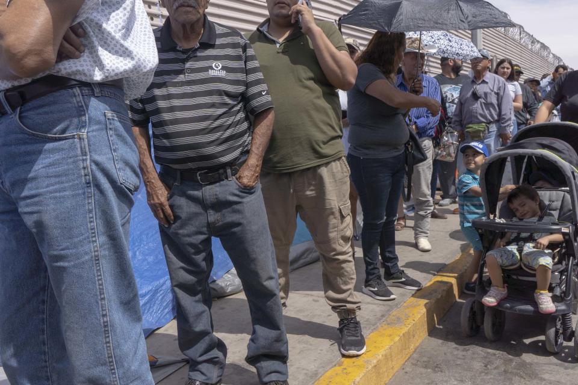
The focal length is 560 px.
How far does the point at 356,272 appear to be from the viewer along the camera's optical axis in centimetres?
499

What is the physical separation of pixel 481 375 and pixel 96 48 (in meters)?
2.96

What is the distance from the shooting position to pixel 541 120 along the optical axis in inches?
208

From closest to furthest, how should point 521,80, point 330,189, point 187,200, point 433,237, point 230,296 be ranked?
point 187,200 → point 330,189 → point 230,296 → point 433,237 → point 521,80

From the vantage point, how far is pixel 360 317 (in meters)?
3.89

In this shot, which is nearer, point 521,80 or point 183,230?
point 183,230

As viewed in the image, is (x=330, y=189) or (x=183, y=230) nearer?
(x=183, y=230)

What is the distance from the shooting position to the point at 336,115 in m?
3.29

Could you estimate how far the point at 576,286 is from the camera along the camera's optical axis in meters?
4.06

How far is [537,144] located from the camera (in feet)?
14.0

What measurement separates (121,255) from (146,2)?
3.81m

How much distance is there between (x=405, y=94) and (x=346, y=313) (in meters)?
1.62

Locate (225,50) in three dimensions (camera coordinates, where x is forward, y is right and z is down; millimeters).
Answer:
(2717, -309, -692)

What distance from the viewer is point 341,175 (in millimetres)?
3285

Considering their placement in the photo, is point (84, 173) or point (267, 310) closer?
point (84, 173)

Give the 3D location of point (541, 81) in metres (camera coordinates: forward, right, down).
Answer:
(16.19, 7.31, -3.21)

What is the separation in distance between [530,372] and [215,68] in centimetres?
265

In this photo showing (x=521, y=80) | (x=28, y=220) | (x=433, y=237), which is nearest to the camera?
(x=28, y=220)

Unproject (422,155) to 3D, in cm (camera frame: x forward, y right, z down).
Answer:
(440, 105, -29)

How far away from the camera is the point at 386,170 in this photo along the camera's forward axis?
13.7ft

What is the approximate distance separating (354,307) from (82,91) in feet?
7.25

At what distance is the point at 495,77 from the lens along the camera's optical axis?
731 centimetres

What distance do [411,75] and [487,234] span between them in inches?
70.9
